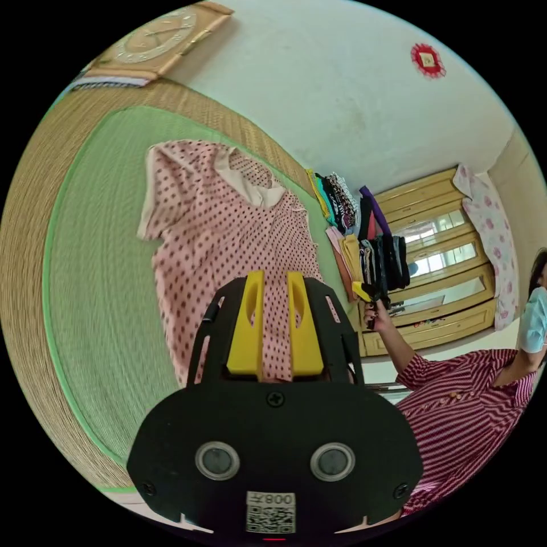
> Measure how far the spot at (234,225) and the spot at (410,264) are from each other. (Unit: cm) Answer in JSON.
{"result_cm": 193.4}
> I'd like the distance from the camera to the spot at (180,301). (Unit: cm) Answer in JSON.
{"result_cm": 19.9}
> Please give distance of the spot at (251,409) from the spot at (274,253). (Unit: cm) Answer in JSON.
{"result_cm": 38.3}
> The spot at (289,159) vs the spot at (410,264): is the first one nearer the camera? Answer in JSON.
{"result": true}
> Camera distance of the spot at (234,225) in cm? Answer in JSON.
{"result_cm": 31.7}
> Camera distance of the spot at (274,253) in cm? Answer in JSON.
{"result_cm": 41.0}
